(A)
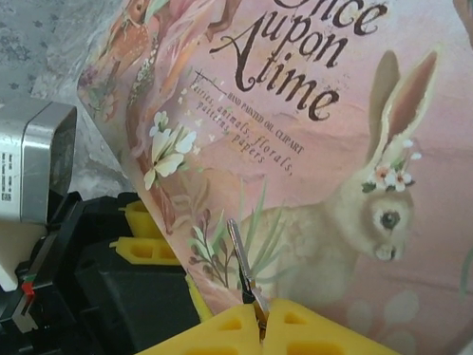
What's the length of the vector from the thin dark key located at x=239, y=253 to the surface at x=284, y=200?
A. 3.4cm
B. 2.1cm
B. 2.1cm

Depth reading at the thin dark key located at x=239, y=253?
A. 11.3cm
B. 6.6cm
A. 11.3cm

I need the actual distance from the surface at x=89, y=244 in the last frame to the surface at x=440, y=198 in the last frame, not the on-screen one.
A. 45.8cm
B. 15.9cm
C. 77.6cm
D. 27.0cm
B. 15.9cm

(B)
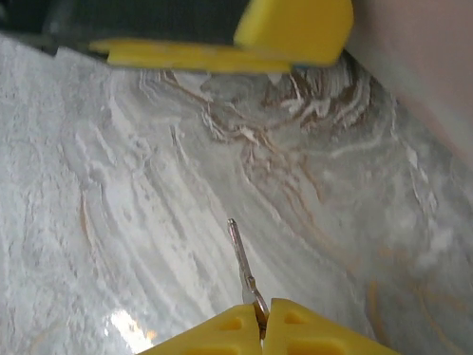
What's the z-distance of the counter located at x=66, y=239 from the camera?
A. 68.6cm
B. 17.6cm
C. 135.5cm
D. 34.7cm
B. 17.6cm

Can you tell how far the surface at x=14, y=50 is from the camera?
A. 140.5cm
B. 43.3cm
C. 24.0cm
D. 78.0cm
C. 24.0cm

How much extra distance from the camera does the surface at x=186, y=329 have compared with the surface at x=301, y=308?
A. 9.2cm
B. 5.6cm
B. 5.6cm

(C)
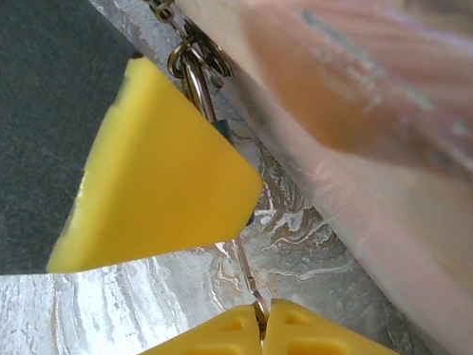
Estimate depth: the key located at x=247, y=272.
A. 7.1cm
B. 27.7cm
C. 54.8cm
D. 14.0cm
D. 14.0cm

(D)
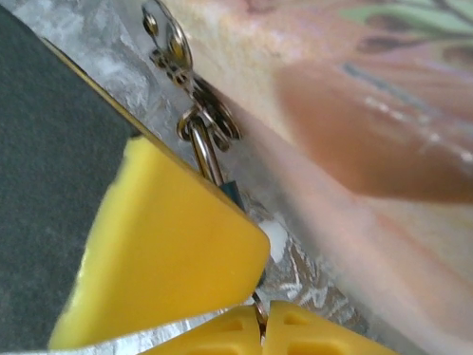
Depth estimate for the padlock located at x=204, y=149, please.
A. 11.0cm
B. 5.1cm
A. 11.0cm

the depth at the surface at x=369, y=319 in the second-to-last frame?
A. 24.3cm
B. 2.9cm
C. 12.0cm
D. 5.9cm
C. 12.0cm

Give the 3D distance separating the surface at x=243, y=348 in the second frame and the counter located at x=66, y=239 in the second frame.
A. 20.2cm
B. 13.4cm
B. 13.4cm

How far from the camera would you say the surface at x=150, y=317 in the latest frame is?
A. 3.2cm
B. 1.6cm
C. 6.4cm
C. 6.4cm

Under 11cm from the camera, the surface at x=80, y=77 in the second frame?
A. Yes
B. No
B. No

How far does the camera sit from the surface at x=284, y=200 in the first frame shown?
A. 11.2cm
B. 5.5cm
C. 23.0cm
A. 11.2cm

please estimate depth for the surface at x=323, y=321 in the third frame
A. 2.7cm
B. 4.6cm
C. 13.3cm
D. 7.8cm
D. 7.8cm

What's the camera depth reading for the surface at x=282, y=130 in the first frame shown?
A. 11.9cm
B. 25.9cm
A. 11.9cm

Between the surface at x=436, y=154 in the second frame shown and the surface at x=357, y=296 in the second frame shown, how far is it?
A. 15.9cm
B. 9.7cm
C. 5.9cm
C. 5.9cm

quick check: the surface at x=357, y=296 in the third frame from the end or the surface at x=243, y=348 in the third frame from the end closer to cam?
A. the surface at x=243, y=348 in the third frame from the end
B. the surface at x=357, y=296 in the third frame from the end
A. the surface at x=243, y=348 in the third frame from the end

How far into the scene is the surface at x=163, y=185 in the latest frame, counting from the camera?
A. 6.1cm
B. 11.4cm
A. 6.1cm

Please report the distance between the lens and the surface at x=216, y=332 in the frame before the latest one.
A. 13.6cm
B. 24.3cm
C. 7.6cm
C. 7.6cm

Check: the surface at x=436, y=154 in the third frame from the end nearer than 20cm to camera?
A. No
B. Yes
B. Yes

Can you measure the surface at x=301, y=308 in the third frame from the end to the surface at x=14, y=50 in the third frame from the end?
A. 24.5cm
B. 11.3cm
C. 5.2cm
A. 24.5cm

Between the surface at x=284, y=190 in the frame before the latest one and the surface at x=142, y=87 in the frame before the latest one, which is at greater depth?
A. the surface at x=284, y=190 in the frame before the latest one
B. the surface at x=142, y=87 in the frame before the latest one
A. the surface at x=284, y=190 in the frame before the latest one

